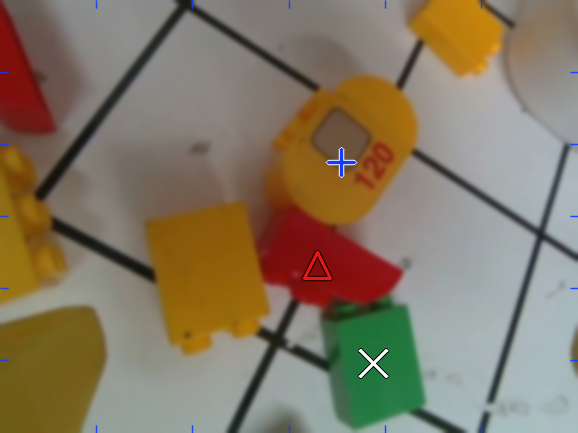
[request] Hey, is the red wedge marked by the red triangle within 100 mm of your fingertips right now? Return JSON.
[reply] {"result": true}
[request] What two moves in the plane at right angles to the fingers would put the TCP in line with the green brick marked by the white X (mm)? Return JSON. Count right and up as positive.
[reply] {"right_mm": 14, "up_mm": -75}
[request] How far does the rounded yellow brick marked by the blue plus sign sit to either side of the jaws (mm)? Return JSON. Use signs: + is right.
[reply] {"right_mm": 2}
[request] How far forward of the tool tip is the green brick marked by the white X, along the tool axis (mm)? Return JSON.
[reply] {"result_mm": 56}
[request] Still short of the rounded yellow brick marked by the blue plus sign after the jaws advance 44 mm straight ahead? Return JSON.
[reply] {"result": true}
